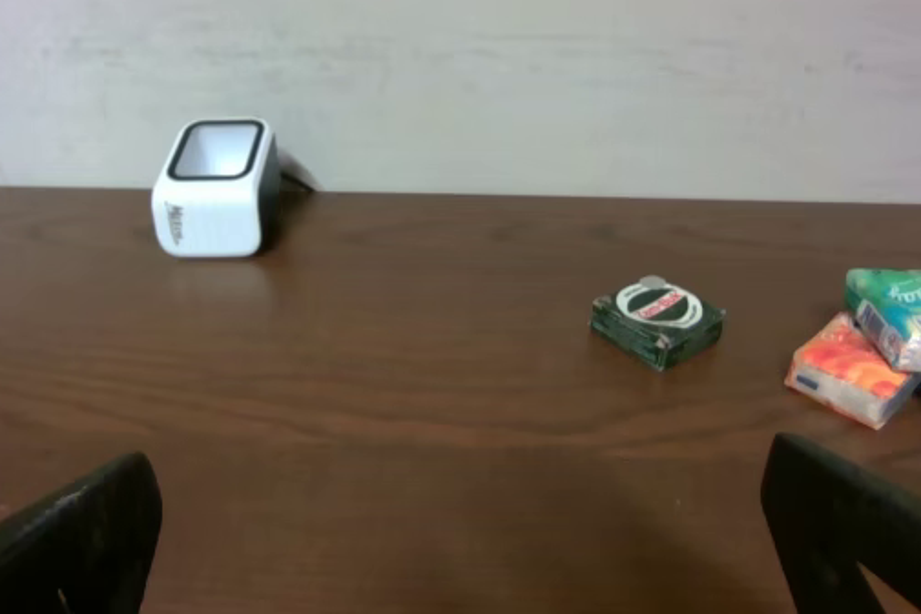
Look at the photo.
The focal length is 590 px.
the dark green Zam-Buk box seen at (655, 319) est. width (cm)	7.1
